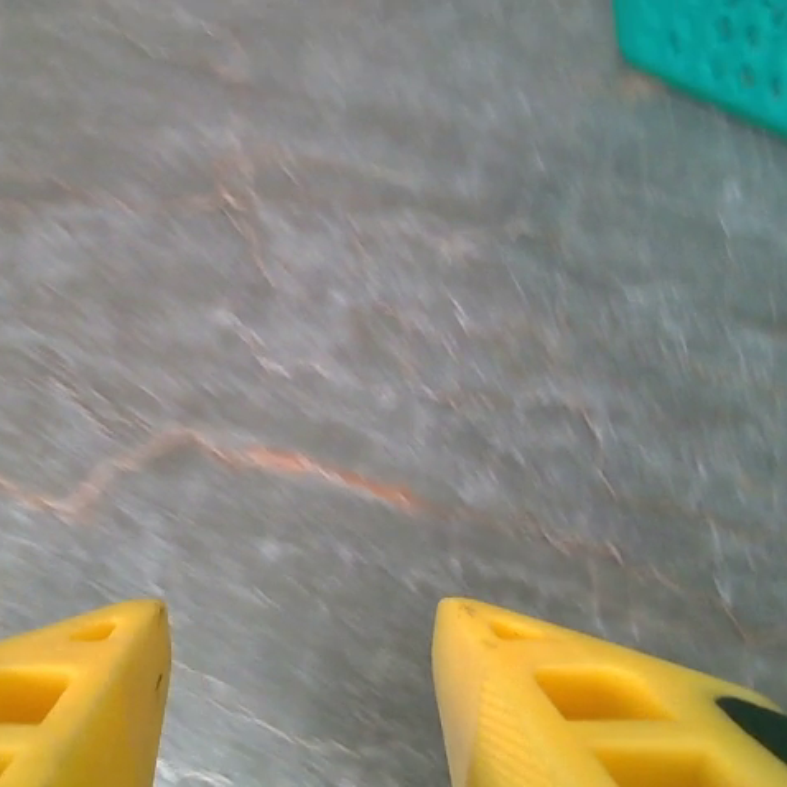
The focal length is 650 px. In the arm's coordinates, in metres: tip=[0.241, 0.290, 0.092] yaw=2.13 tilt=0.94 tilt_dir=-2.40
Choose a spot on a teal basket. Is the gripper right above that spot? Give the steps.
Teal basket: pixel (741, 53)
Where the gripper would land: (373, 663)
Gap right in the picture: about 0.115 m
Gap up in the picture: about 0.154 m
Picture right, in the arm's axes = (cos(yaw), sin(yaw)) = (cos(2.13), sin(2.13)) = (-0.531, 0.848)
Picture up, in the arm's axes = (-sin(yaw), cos(yaw)) = (-0.848, -0.531)
Move = gap right * picture right + gap up * picture up = 0.115 * (-0.531, 0.848) + 0.154 * (-0.848, -0.531) = (-0.192, 0.016) m
Target = tip + move = (0.241, 0.290) + (-0.192, 0.016) = (0.049, 0.306) m
Distance to move = sqrt((-0.192)^2 + 0.016^2) = 0.193 m
Lined up (within 0.02 m)? 0.193 >= 0.02, so no
